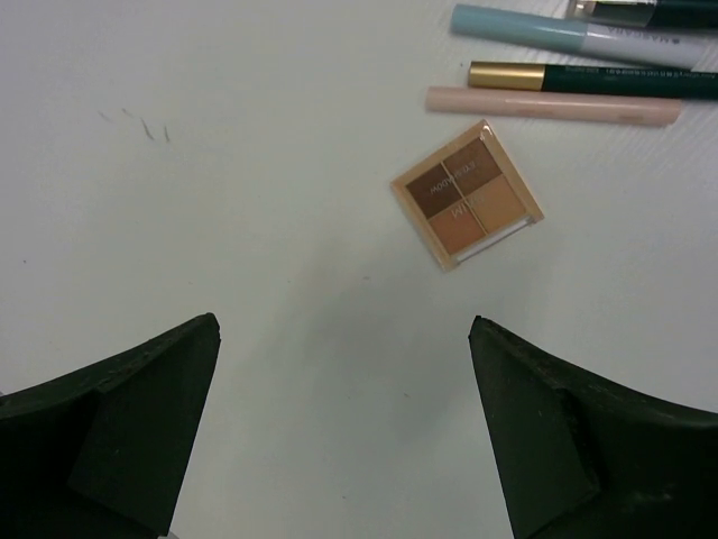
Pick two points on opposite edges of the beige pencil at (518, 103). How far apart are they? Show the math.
Actual span ≈ 13.1 cm
Edge pixels: (426, 98), (679, 114)
Span in the image = √((679 − 426)² + (114 − 98)²) = 254 px
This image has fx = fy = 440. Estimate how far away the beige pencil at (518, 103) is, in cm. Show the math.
Distance = focal length × actual span / span in the image = 440 × 13.1 / 254 = 22.7 cm
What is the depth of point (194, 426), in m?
0.13
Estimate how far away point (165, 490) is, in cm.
11.1
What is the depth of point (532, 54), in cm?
23.9
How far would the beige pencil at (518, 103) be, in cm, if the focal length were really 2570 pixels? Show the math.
Distance = focal length × actual span / span in the image = 2570 × 13.1 / 254 = 132.5 cm
